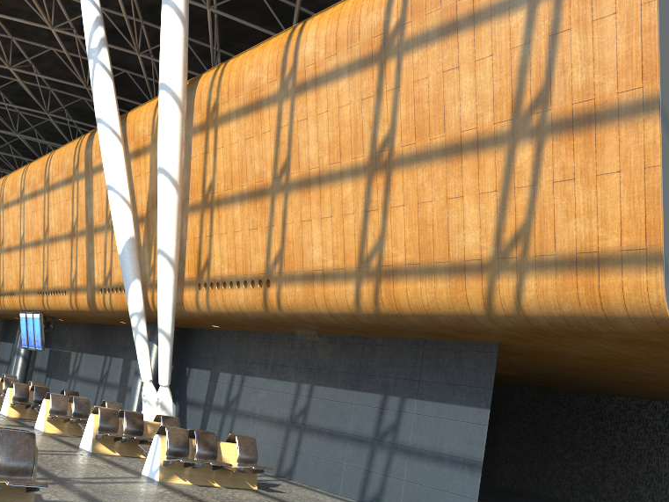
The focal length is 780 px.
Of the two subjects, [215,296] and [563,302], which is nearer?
[563,302]

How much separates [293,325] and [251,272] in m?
1.33

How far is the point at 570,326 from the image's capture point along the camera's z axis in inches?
377

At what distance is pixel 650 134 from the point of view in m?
8.51

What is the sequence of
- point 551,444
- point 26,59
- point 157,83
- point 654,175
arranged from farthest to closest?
point 157,83
point 26,59
point 551,444
point 654,175

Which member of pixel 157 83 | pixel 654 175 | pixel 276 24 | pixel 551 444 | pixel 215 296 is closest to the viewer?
pixel 654 175

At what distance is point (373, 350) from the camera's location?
14.5 metres

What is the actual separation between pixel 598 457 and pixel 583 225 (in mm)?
14966

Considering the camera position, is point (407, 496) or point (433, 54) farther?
point (407, 496)

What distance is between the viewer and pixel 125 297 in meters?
19.6

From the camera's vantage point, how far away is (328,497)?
45.0ft

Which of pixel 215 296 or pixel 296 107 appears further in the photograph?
pixel 215 296

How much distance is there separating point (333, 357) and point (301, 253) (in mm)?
2842

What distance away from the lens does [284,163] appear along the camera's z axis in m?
13.9

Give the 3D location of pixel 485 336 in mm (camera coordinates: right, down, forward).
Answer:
(2258, 1282, 11676)

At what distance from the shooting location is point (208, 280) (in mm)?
16133

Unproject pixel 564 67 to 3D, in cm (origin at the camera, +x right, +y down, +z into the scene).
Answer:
(266, -211, 936)

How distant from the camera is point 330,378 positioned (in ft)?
50.1

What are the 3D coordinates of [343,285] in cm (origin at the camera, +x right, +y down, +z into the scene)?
(14, 56, 1260)

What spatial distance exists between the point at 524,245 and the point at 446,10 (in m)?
3.43

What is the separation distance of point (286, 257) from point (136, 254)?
234 inches

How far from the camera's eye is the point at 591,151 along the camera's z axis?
357 inches

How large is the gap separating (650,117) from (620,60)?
2.47ft
